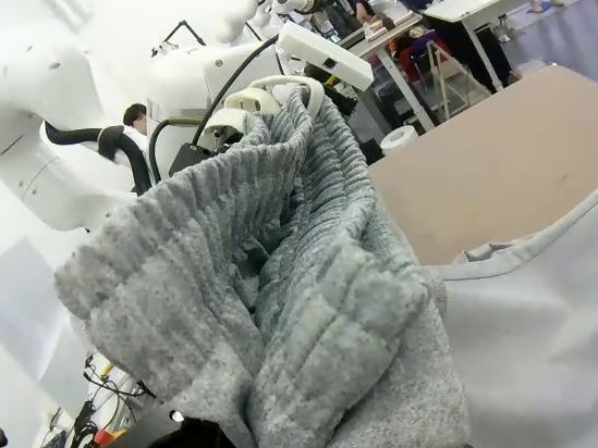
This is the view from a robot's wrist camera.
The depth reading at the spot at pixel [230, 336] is 9.2 cm.
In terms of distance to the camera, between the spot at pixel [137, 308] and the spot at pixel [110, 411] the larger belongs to the spot at pixel [110, 411].
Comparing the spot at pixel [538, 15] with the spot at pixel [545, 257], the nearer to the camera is the spot at pixel [545, 257].
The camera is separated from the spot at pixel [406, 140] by 181.2 cm.
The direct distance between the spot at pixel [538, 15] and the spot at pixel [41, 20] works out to 523.9 cm.
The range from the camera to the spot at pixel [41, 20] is 327.6 cm.
